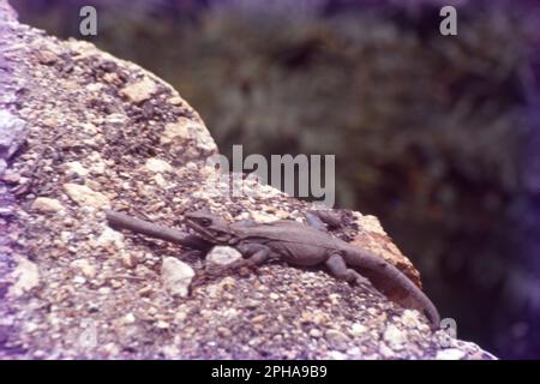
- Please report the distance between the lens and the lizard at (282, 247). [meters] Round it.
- 0.79 m
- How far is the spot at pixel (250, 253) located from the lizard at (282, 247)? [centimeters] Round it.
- 4 cm
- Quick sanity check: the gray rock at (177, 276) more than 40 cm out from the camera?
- yes
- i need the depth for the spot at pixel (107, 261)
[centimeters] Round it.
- 73 cm
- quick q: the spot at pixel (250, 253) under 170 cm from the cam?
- yes
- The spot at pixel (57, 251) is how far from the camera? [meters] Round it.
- 0.73 m
